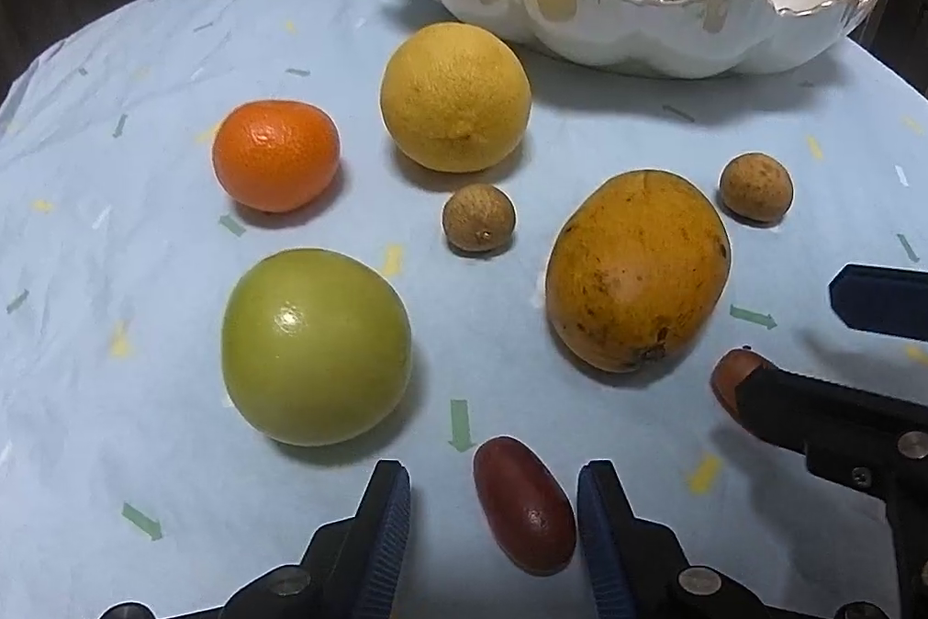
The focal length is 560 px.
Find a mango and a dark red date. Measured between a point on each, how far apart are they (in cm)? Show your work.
Mango: pixel (638, 269), depth ≈ 13.5 cm
Dark red date: pixel (525, 519), depth ≈ 11.8 cm
Gap across the image ≈ 6.3 cm
Depth gap = 13.5 - 11.8 = 1.7 cm
Distance = sqrt(gap across the image^2 + depth gap^2) = sqrt(6.3^2 + 1.7^2) = 6.5 cm
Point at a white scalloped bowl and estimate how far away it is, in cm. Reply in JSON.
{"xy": [684, 30], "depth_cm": 18.7}
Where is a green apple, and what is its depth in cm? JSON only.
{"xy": [317, 347], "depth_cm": 11.4}
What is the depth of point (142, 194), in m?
0.202
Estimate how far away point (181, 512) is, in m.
0.130
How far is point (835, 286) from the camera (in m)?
0.136
